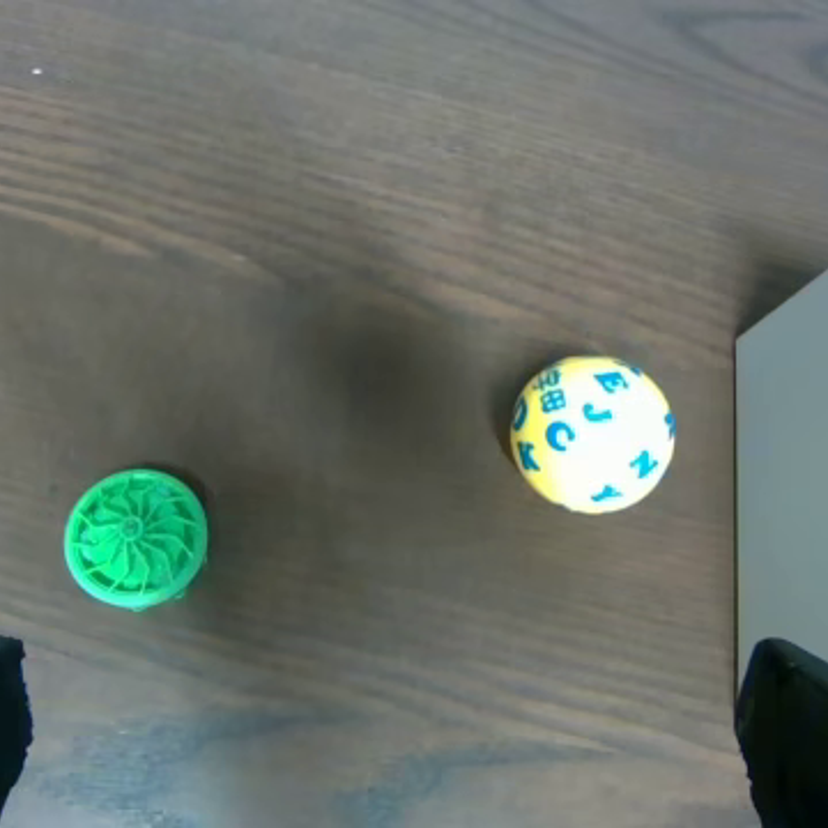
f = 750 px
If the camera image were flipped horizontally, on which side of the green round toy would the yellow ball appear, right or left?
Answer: Left
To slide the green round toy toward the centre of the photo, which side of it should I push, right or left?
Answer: Left
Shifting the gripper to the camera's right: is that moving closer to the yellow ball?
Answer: Yes
